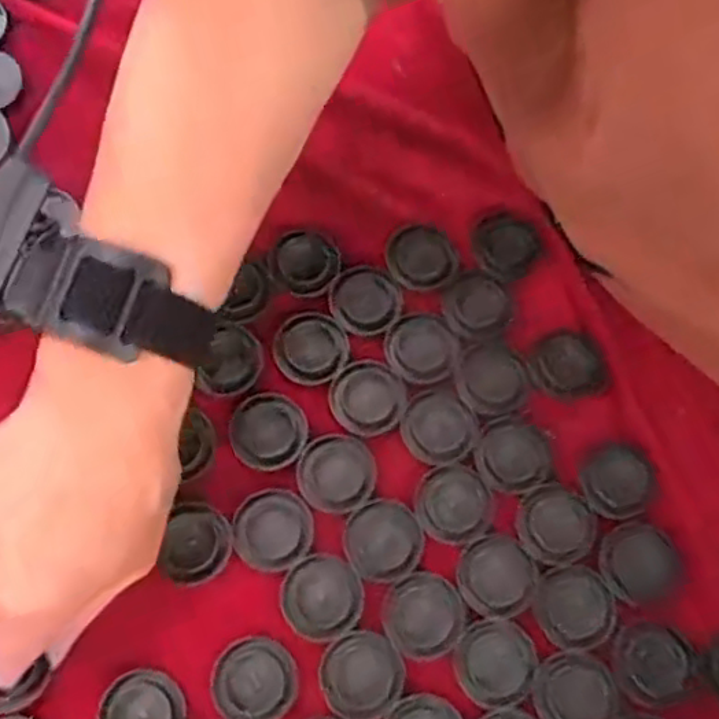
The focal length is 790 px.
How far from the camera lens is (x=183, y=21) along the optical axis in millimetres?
265

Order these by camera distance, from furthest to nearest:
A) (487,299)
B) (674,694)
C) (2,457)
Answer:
1. (487,299)
2. (674,694)
3. (2,457)

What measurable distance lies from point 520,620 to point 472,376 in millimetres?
104

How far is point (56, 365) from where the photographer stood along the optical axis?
0.270 meters

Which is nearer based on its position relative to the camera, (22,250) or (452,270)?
(22,250)

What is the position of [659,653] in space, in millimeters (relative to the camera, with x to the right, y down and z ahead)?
(121, 119, 322)

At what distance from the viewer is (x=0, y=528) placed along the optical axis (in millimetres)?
252

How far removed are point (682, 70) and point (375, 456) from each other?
0.193 metres

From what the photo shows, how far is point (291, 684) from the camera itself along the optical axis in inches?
12.27

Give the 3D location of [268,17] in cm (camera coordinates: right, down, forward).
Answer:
(-3.2, -11.9, 27.0)

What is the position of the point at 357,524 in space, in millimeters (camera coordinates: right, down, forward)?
(-1, 69, 332)

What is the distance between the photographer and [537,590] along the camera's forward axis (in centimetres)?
32.7

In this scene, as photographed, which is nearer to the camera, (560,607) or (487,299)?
(560,607)

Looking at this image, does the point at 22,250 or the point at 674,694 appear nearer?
the point at 22,250

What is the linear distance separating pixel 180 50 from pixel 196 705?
9.61 inches

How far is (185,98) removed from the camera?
10.72 inches

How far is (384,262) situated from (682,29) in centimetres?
18.2

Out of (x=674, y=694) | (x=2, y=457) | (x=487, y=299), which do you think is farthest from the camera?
(x=487, y=299)

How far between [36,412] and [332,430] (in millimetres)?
125

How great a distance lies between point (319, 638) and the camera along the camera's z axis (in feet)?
1.041

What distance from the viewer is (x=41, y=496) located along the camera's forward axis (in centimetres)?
25.7

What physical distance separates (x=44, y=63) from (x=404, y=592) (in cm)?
31.0

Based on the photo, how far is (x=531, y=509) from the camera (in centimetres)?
33.8
